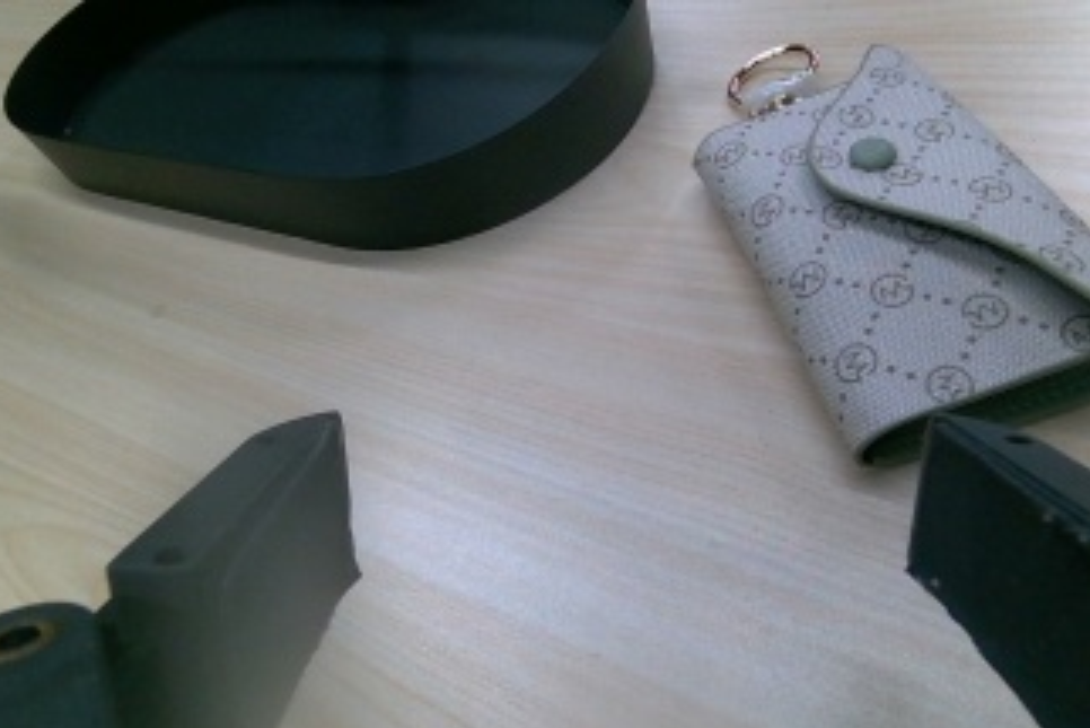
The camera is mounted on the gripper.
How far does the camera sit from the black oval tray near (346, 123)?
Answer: 28.2 centimeters.
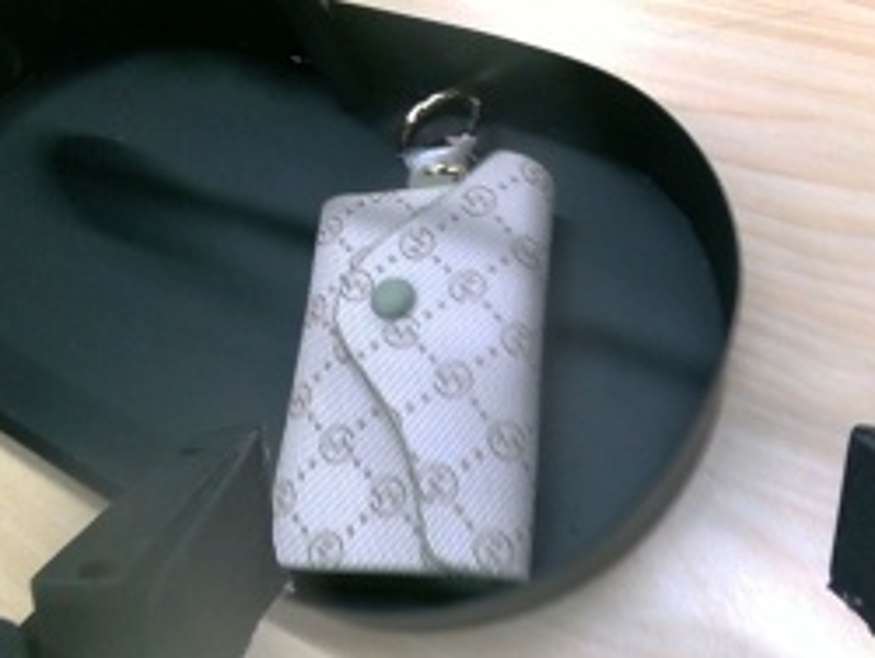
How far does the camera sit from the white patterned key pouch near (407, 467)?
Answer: 16.8 centimeters.
